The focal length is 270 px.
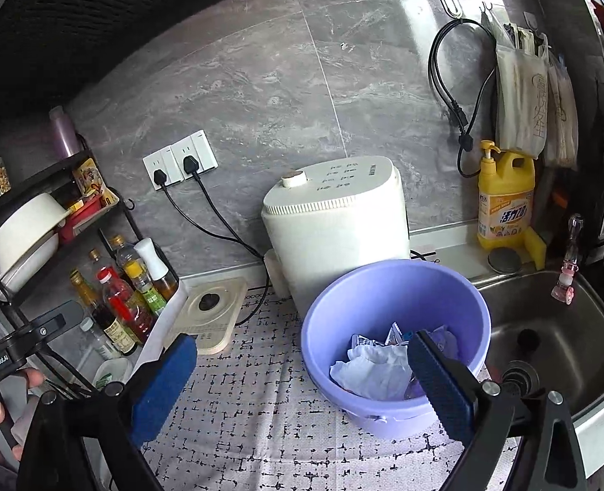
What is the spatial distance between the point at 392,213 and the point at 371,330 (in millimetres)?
164

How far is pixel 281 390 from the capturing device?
38.2 centimetres

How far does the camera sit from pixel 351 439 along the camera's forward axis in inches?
11.16

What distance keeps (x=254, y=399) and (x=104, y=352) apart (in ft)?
1.48

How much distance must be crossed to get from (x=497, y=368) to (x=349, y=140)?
0.57 metres

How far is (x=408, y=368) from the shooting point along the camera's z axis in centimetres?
24.0

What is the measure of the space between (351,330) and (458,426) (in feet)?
0.96

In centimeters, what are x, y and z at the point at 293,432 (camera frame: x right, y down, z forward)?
(-1.3, 26.6, 31.4)

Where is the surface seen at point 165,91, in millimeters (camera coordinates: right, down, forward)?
(-285, -328, 442)

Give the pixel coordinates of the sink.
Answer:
[562,342]

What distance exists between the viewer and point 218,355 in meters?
0.49

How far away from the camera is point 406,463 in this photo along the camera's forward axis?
0.23 m

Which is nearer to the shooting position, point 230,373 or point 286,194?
point 286,194

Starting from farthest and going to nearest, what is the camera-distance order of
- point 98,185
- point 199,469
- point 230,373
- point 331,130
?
point 98,185 → point 331,130 → point 230,373 → point 199,469

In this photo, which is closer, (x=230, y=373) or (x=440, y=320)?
(x=440, y=320)

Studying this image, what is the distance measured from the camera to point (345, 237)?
32.3 cm

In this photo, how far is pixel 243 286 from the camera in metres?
0.62

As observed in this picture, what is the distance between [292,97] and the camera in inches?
17.64
